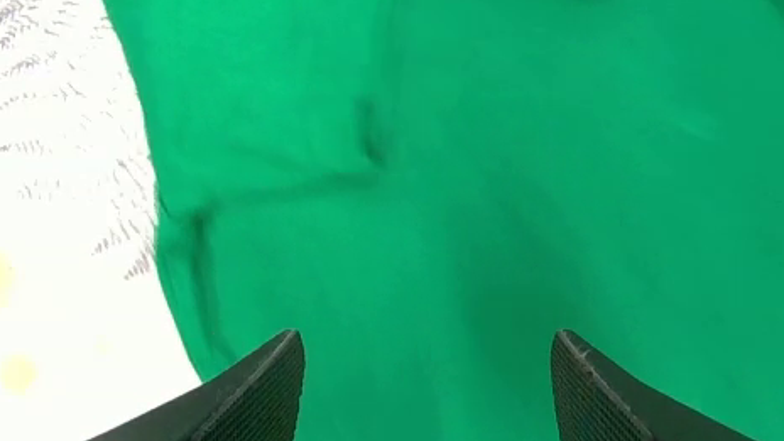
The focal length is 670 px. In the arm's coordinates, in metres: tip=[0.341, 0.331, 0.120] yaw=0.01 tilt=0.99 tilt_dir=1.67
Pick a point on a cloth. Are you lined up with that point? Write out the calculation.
Cloth: at (477, 102)
Where the gripper would land if lowered vertically: (466, 342)
Error right in the picture ≈ 0.006 m
Error up in the picture ≈ 0.091 m
Picture right, in the arm's axes = (cos(yaw), sin(yaw)) = (cos(0.01), sin(0.01)) = (1.000, 0.010)
Picture up, in the arm's axes = (-sin(yaw), cos(yaw)) = (-0.010, 1.000)
Move = error right · picture right + error up · picture up = 0.006 · (1.000, 0.010) + 0.091 · (-0.010, 1.000) = (0.005, 0.091) m
New position = tip + move = (0.341, 0.331) + (0.005, 0.091) = (0.346, 0.422) m
Distance to move = √(0.005² + 0.091²) = 0.091 m
Lined up (within 0.02 m)? 0.091 ≥ 0.02, so no
